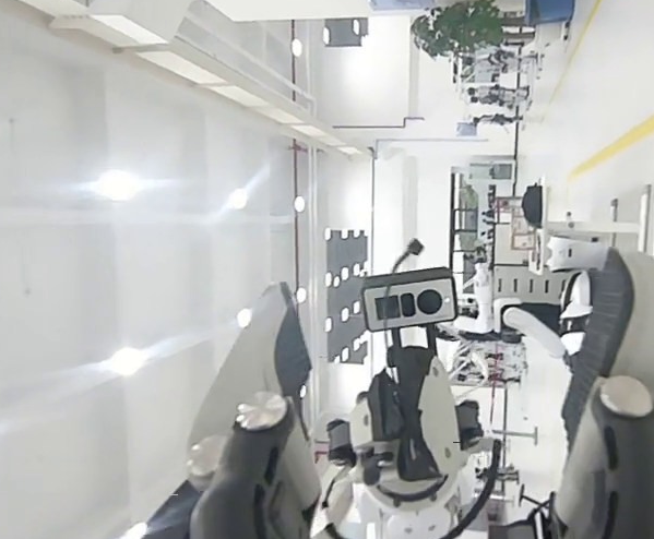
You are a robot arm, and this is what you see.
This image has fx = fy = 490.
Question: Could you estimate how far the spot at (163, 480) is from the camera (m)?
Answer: It's 5.887 m away.

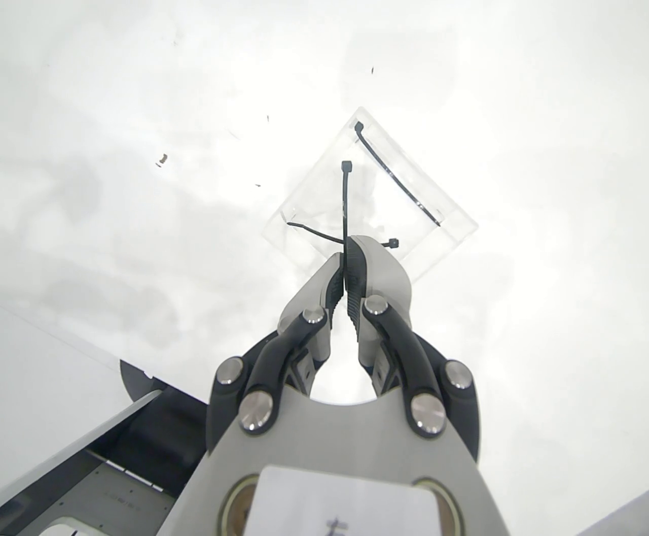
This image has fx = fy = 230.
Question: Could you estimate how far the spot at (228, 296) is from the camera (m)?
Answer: It's 0.203 m away.

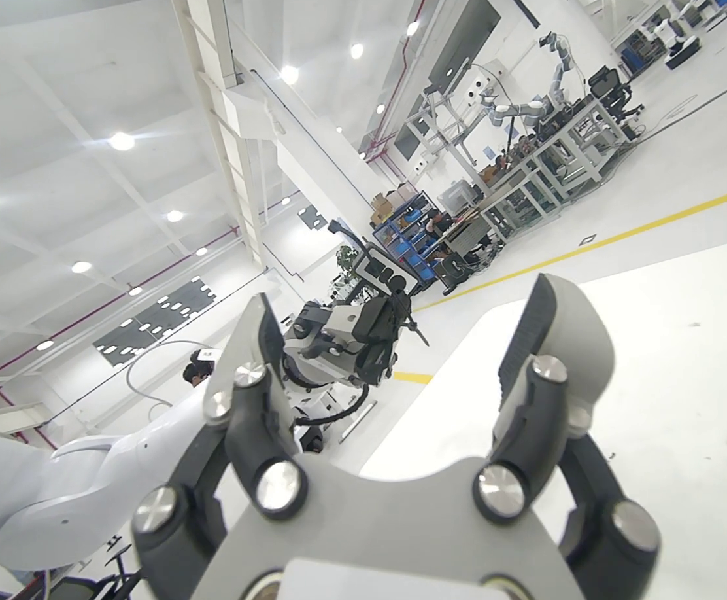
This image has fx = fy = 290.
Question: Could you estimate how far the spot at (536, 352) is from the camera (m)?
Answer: It's 0.079 m away.

